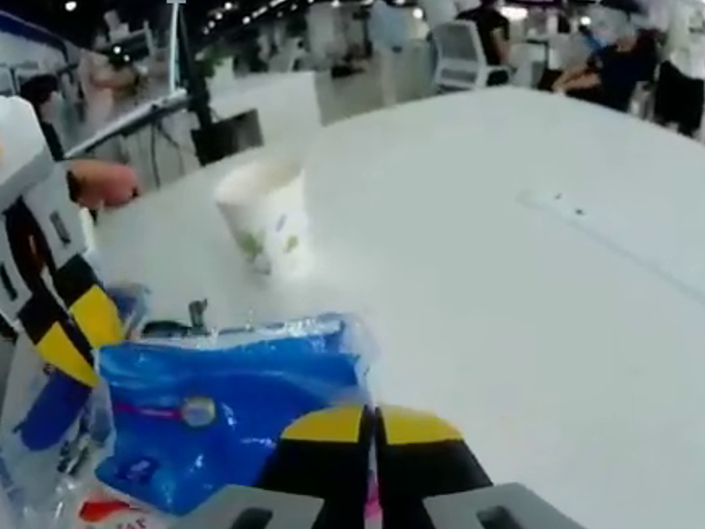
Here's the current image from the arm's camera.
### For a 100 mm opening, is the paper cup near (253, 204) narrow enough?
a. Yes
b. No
a. Yes

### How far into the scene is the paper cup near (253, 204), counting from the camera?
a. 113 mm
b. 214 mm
b. 214 mm

